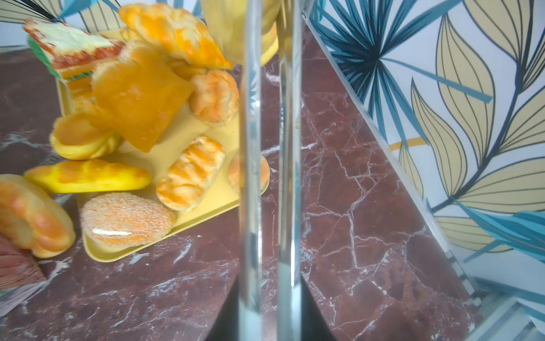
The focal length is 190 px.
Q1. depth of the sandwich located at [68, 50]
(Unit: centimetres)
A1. approx. 27.6 centimetres

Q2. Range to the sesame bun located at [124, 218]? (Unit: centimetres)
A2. approx. 23.4 centimetres

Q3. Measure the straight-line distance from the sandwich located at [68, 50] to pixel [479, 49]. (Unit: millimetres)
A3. approx. 583 millimetres

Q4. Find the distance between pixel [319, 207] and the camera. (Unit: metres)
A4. approx. 0.331 metres

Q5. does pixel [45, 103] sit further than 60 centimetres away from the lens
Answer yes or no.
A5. no

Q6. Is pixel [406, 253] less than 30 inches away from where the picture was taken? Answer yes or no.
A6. yes

